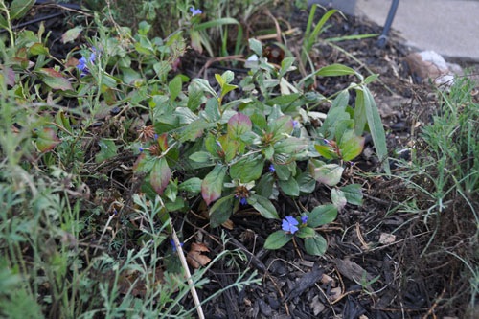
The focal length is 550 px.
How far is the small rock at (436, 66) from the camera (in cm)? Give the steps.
Edges: (405, 63), (462, 70)
Physical size ≈ 9.8 cm
Apparent size = √((462 − 405)² + (70 − 63)²) = 57 px
Distance = focal length × physical size ÷ apparent size = 550 × 9.8 ÷ 57 = 94.6 cm
